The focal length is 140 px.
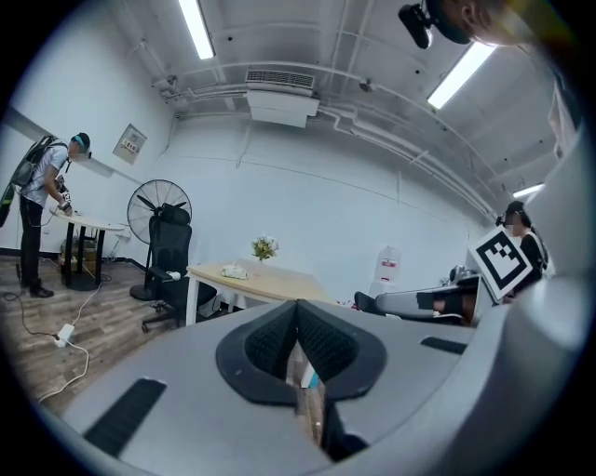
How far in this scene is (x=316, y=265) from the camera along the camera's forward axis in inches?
71.39

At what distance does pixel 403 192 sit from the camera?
80.48 inches

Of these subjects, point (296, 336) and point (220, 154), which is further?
point (220, 154)

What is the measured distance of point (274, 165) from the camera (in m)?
1.939

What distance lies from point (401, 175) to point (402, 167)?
0.625 ft

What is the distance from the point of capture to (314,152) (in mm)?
2001

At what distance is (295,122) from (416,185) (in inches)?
95.35

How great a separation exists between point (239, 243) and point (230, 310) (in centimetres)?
91.0

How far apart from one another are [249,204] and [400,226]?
235.4 centimetres

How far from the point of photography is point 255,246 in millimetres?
1111

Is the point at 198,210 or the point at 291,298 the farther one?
the point at 198,210

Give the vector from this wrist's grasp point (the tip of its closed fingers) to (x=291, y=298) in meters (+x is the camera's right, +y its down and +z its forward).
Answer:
(-0.036, 0.322, 0.668)

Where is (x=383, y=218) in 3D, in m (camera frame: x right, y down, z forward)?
(1.327, -0.260, 1.953)

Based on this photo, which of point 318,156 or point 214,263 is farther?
point 318,156

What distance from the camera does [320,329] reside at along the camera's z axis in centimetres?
7.8

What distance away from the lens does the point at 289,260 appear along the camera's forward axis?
1.799 metres

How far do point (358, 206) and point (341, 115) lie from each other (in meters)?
1.298

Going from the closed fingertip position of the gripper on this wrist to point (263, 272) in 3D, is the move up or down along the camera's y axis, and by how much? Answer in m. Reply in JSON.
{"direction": "down", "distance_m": 0.295}

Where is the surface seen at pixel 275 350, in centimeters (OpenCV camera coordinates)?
(-1.4, 7.7, 7.7)

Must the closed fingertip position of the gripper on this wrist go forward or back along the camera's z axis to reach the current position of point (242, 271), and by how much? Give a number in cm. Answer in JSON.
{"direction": "forward", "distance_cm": 77.7}

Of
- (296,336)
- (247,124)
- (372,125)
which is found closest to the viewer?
(296,336)

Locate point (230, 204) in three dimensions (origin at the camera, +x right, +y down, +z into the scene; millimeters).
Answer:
(-928, -433, 1841)

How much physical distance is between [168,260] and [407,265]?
313.7 centimetres

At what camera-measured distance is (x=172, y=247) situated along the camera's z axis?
111.8 cm

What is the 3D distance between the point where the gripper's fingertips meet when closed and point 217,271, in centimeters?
99.4

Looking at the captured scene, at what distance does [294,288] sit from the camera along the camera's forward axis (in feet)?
3.247

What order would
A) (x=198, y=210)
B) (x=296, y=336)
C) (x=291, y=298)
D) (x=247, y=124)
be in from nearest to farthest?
(x=296, y=336) → (x=291, y=298) → (x=198, y=210) → (x=247, y=124)
